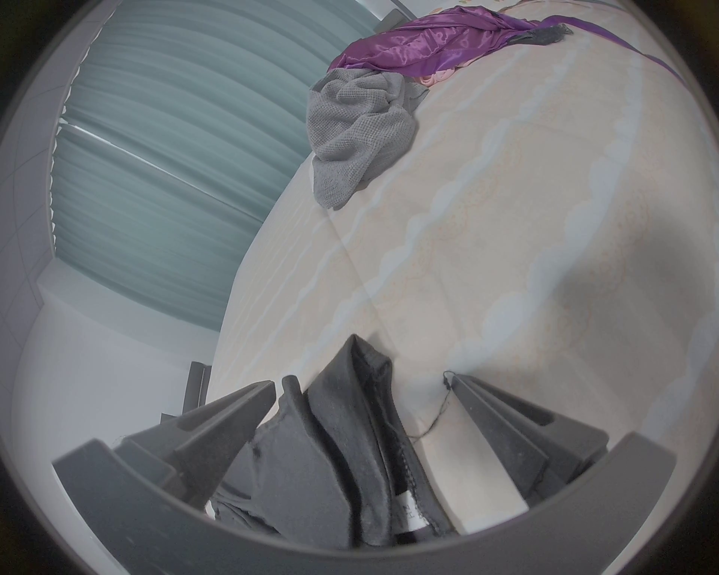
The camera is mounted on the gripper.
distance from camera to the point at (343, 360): 109 mm
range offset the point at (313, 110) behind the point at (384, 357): 74 mm
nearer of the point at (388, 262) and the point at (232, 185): the point at (388, 262)
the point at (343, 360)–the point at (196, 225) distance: 1774 mm
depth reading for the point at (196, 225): 1214 mm
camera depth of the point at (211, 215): 1204 mm
